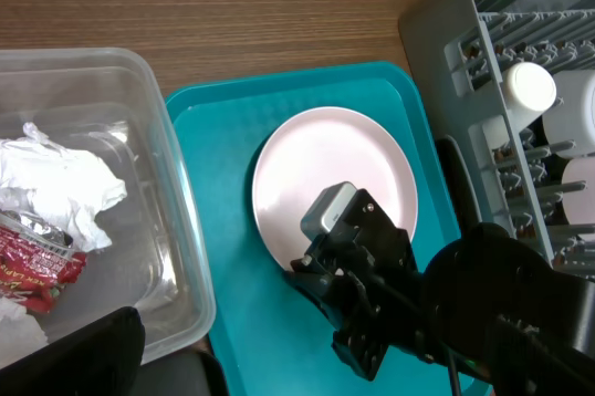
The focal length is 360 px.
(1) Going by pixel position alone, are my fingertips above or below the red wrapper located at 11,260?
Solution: below
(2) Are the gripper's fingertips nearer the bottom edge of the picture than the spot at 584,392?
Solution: no
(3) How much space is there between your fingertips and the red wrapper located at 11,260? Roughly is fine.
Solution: 0.24 metres
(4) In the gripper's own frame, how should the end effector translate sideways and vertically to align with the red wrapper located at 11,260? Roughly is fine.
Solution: left by 0.20 metres, down by 0.06 metres
